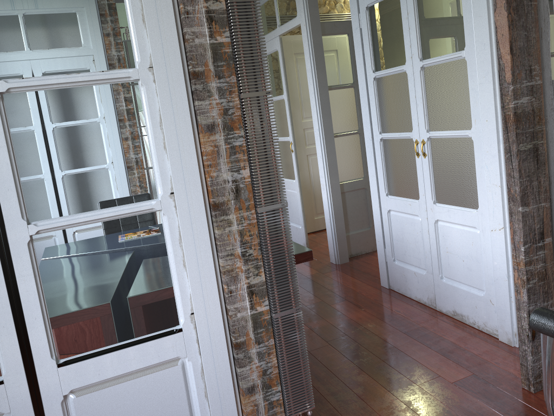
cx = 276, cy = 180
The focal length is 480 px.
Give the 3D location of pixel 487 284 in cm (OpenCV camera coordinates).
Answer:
(119, 58, 271)

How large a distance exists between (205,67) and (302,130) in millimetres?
3966

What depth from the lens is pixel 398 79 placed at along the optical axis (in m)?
3.14

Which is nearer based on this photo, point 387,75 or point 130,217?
point 130,217

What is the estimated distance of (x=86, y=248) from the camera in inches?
60.3

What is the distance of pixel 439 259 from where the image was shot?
3.07 metres

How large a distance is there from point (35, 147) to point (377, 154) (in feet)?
8.21

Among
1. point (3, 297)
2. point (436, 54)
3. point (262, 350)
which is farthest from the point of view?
point (436, 54)

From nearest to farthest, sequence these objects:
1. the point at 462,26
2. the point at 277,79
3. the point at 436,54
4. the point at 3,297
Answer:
the point at 3,297 < the point at 462,26 < the point at 436,54 < the point at 277,79

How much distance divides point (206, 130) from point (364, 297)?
238cm

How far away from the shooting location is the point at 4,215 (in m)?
1.42

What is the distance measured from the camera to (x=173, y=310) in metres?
1.65

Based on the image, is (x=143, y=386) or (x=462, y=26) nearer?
(x=143, y=386)

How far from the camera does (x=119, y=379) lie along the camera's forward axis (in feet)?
5.25

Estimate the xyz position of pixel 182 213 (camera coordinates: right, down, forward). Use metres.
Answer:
(-0.32, 0.11, 1.61)

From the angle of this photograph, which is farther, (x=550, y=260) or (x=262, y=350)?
(x=550, y=260)

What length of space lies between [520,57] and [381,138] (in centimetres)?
146

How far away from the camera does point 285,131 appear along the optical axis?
16.3 feet

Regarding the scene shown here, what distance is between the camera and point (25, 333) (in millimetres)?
1468

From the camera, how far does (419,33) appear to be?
113 inches

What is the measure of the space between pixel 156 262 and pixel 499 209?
182 cm

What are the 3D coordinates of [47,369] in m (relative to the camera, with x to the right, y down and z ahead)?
(-0.72, 0.59, 1.50)

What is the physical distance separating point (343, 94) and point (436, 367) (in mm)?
2606
